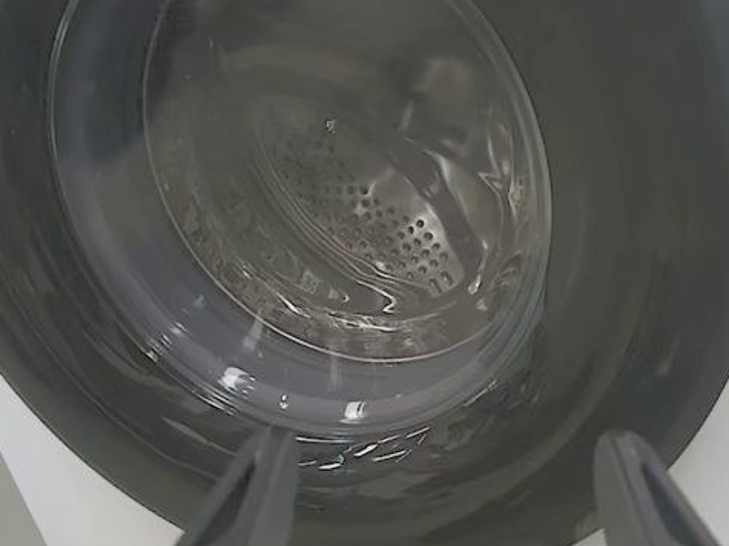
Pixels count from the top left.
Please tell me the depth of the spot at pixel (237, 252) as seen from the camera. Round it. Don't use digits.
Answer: fifty centimetres
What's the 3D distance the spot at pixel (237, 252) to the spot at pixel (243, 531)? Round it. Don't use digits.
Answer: forty-two centimetres
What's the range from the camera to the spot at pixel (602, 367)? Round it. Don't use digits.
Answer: thirty-six centimetres
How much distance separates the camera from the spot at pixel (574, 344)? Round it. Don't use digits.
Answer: thirty-seven centimetres
